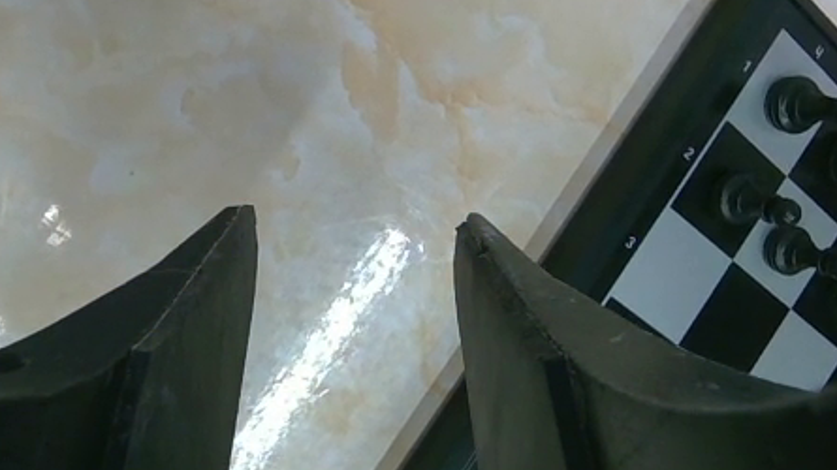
**Question:** Along the line the hand is pointing, how far ahead of the fingertips does the black pawn at x=794, y=104 lie?
**Answer:** 6.7 centimetres or so.

**Question:** Is the black pawn at x=794, y=104 to the gripper's left or to its right?
**Answer:** Right, that's it.

